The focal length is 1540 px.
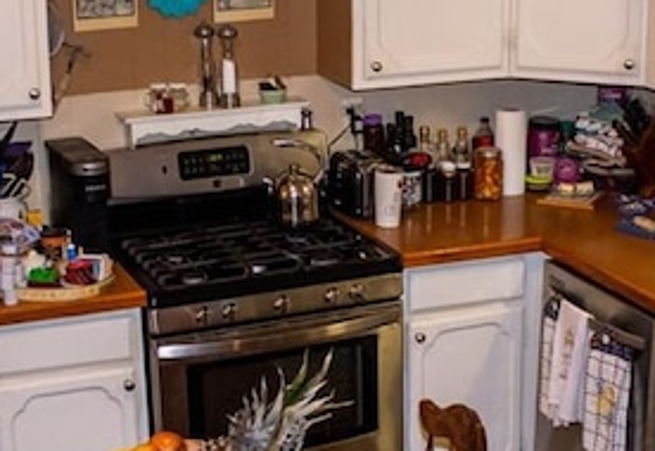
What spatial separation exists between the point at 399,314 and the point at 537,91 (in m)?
1.16

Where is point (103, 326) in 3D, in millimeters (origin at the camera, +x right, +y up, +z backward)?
(-604, -273, -4229)

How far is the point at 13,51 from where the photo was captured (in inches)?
167

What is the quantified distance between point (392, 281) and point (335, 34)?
85 centimetres

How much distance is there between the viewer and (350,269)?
14.4 feet

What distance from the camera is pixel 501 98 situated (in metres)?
5.26

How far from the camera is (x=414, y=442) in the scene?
465 cm

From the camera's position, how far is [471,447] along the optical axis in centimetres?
285

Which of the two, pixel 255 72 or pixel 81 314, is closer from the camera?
pixel 81 314

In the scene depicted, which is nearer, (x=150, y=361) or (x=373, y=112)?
(x=150, y=361)

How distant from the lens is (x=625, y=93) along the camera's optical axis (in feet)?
16.7

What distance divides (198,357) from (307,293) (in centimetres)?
35

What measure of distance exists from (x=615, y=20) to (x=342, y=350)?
1.30 meters

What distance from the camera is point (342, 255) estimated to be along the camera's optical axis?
14.7 ft

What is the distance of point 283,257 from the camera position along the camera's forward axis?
175 inches

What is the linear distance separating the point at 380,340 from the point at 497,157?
0.83 meters

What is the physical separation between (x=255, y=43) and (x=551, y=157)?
1.04 meters

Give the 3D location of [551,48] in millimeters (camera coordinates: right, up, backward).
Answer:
(698, 551, -4782)

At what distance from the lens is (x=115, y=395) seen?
4290 mm

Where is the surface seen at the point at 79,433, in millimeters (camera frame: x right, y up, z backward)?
(-679, -571, -4295)
